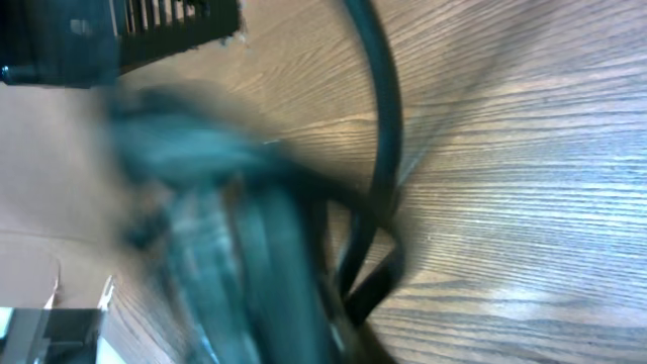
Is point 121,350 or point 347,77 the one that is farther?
point 121,350

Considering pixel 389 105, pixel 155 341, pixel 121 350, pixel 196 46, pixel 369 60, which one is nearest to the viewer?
pixel 196 46

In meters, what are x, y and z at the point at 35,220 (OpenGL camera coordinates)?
(-0.622, -0.089, -0.710)

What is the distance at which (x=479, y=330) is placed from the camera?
241 mm

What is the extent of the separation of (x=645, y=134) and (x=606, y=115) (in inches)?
0.97

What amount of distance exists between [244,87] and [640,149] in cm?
54.0

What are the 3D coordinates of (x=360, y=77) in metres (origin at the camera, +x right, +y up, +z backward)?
(0.048, 0.124, -0.396)

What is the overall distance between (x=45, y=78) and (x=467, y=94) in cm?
29.5

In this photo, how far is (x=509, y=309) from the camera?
0.232 m

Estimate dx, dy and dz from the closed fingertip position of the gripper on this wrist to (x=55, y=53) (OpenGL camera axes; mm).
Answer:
(-98, 82, -25)

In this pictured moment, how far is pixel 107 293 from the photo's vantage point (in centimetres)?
81.9

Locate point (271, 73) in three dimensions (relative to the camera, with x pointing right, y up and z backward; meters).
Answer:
(-0.081, 0.177, -0.541)

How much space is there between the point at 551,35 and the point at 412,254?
211 millimetres

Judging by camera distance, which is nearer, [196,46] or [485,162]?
[196,46]

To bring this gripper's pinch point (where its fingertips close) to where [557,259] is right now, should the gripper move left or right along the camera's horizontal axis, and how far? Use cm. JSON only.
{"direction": "right", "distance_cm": 16.1}

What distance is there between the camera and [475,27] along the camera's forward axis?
30.6cm

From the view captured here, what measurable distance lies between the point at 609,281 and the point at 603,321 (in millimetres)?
24

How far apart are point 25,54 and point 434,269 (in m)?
0.284

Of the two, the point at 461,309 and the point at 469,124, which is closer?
the point at 461,309

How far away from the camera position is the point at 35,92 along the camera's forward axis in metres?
0.701

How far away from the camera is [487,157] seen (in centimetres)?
26.9

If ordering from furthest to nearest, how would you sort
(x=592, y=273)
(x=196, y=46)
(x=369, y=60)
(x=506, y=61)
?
(x=369, y=60) → (x=506, y=61) → (x=592, y=273) → (x=196, y=46)

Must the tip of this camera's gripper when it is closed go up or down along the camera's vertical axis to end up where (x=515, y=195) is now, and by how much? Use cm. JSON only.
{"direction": "up", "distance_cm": 2.3}

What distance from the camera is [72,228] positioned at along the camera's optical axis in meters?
0.759

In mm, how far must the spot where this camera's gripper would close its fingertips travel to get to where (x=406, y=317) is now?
218

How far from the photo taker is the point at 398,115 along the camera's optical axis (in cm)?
34.1

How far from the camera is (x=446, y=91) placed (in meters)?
0.311
